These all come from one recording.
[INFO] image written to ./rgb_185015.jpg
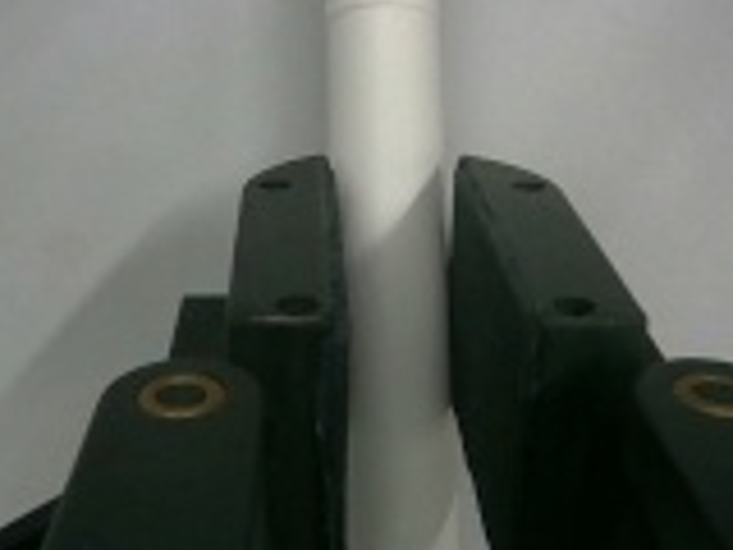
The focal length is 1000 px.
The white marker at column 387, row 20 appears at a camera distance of 4.1 in.
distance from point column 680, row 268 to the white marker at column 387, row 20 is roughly 2.0 in
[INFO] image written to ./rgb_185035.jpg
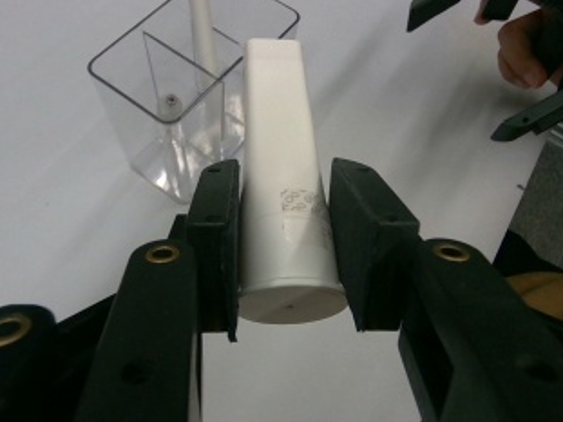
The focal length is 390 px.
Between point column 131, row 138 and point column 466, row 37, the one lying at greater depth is point column 466, row 37.
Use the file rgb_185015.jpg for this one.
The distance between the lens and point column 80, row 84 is 4.6 in.
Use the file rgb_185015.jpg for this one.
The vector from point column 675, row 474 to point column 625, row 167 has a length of 2.6 in.
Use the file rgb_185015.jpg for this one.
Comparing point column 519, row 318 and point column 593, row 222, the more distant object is point column 593, row 222.
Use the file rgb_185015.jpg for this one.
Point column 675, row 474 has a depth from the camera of 2.7 in.
